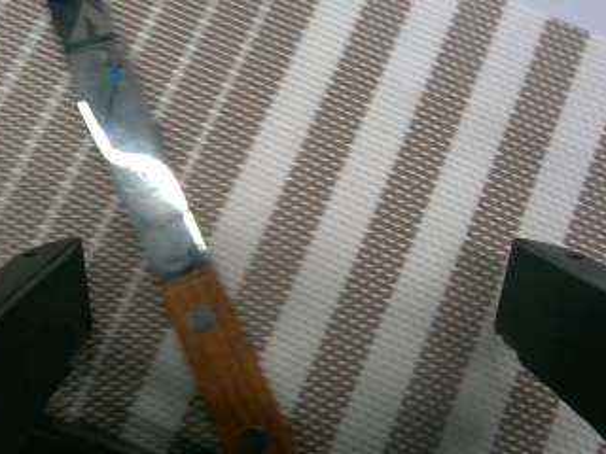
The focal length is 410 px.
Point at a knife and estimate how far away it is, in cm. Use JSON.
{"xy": [243, 413], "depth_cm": 8.9}
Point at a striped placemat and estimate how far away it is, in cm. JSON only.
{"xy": [400, 133], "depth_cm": 10.2}
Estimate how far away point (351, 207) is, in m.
0.10
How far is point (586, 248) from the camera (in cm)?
9.9
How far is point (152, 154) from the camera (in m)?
0.10
